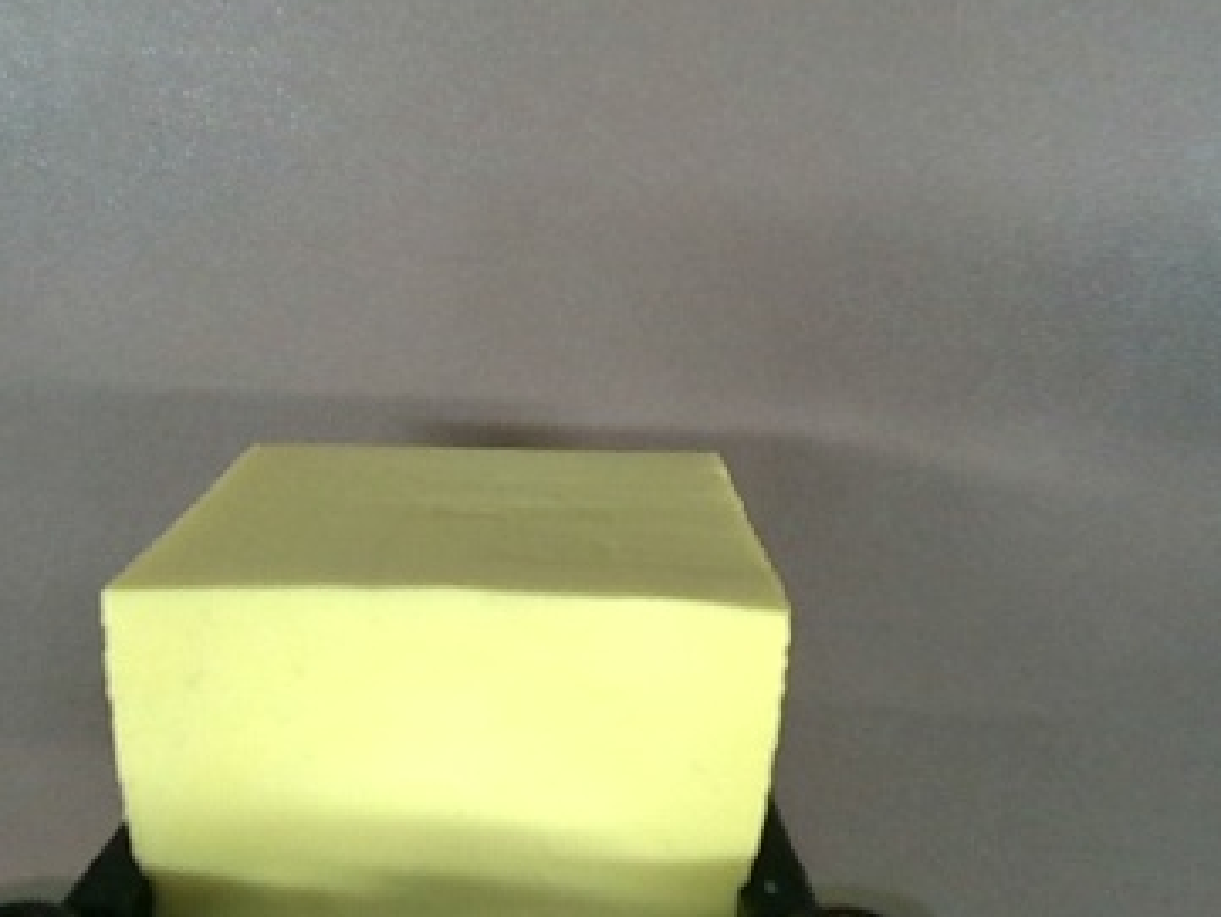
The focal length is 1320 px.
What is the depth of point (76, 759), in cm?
23.3
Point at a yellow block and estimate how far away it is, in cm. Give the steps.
Pixel: (448, 702)
Edges: (126, 803), (762, 803)
Size in pixels = 762 - 126 = 636 px
Physical size: about 6.0 cm
Distance from the camera = focal length * physical size / size in pixels = 1320 * 6.0 / 636 = 12.5 cm
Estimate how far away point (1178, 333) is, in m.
0.21
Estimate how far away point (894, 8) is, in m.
0.21
